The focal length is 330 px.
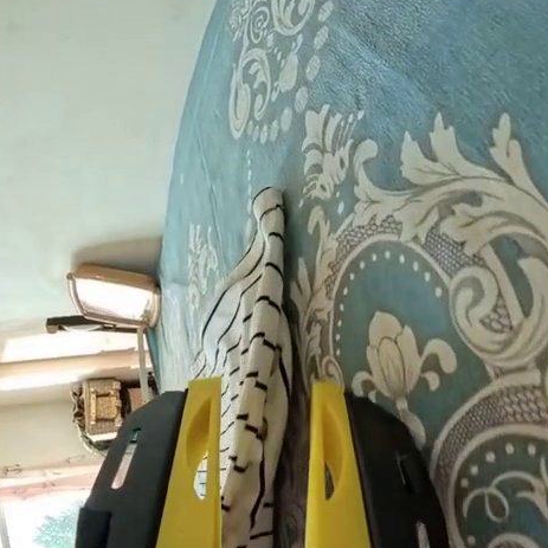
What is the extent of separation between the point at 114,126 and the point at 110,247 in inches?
22.71

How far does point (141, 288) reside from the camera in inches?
51.77

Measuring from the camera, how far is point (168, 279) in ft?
3.464

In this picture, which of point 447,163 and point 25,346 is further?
point 25,346

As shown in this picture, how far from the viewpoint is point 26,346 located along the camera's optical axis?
2054 mm

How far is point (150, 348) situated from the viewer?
62.77 inches

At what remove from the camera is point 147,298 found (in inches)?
55.49

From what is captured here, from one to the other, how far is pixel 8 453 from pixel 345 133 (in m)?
4.443

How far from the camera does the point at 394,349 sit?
0.495ft

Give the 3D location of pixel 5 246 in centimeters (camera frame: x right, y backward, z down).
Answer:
(-96.8, -101.2, -18.2)

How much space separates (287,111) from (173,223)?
0.713 meters

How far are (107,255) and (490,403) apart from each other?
1.374 metres

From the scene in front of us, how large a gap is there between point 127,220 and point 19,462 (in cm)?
361.8

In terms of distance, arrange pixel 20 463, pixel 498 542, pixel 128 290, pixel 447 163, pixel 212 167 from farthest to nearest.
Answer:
1. pixel 20 463
2. pixel 128 290
3. pixel 212 167
4. pixel 447 163
5. pixel 498 542

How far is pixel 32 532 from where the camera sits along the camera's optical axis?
2480mm

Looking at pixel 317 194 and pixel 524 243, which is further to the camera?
pixel 317 194

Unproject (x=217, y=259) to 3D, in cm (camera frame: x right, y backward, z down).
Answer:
(-8.5, -50.5, -2.3)

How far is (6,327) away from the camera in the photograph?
5.530 ft

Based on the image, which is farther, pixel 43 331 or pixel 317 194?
pixel 43 331

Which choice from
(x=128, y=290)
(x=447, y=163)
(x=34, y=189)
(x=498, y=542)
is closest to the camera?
(x=498, y=542)

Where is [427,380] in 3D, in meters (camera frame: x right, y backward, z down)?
(0.067, -0.129, 0.042)

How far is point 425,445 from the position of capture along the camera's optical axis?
12.0 centimetres

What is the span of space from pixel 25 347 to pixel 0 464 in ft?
6.761
